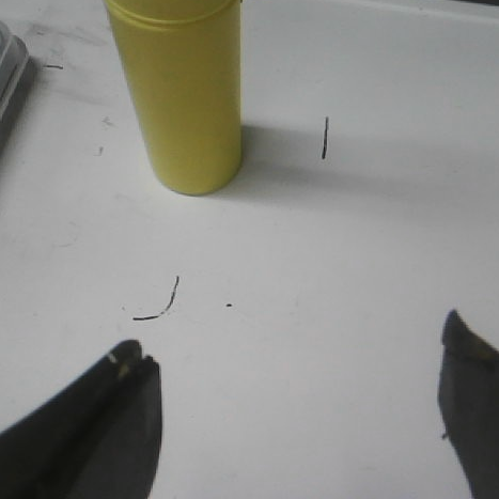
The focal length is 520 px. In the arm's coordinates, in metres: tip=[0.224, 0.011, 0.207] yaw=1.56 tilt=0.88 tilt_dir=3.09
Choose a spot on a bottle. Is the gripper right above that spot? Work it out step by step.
Bottle: at (176, 92)
Where the gripper would land: (280, 470)
Error right in the image ≈ -0.054 m
Error up in the image ≈ 0.163 m
Image right, in the arm's axes = (cos(yaw), sin(yaw)) = (cos(1.56), sin(1.56)) = (0.011, 1.000)
Image up, in the arm's axes = (-sin(yaw), cos(yaw)) = (-1.000, 0.011)
Move = error right · image right + error up · image up = -0.054 · (0.011, 1.000) + 0.163 · (-1.000, 0.011) = (-0.164, -0.052) m
New position = tip + move = (0.224, 0.011) + (-0.164, -0.052) = (0.060, -0.041) m
Length of the move = √((-0.164)² + (-0.052)²) = 0.172 m
Lined up (within 0.02 m)? 0.172 ≥ 0.02, so no
